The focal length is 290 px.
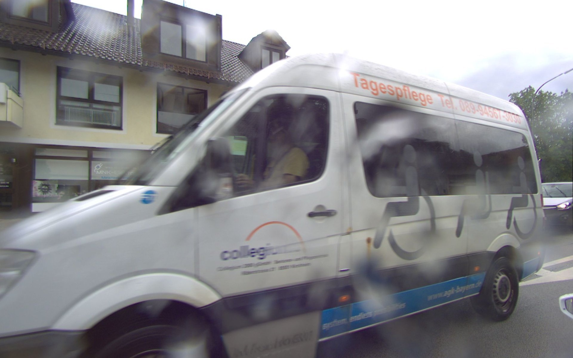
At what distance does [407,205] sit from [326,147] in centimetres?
96

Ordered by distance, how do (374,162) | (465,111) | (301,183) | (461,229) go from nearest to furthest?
(301,183) < (374,162) < (461,229) < (465,111)

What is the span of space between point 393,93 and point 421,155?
60 cm

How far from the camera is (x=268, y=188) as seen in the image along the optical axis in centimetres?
202

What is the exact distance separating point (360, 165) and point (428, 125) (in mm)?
754

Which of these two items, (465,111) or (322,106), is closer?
(322,106)

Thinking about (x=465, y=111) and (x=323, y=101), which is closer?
(x=323, y=101)

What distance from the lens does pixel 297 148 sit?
85.3 inches

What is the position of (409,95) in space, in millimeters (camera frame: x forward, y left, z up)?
(2787, -1144, 785)

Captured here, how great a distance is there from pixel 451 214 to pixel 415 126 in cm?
93

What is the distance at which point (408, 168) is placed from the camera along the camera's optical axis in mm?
2616

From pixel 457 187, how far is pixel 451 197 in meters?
0.17

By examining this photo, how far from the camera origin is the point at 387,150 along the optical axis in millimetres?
2598

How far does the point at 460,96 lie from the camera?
3.25 meters

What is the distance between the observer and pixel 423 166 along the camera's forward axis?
8.53ft

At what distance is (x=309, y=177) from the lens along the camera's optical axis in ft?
6.74

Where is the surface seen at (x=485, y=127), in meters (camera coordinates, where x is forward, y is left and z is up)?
(3.41, -2.28, 0.60)

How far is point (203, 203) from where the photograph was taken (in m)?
2.02

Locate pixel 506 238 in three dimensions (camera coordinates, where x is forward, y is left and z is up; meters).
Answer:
(3.40, -2.51, -0.64)

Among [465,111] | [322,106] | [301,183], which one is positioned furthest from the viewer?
[465,111]

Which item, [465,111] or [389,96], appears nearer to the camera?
[389,96]

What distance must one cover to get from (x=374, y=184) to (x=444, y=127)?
1306 mm

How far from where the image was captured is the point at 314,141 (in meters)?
2.21
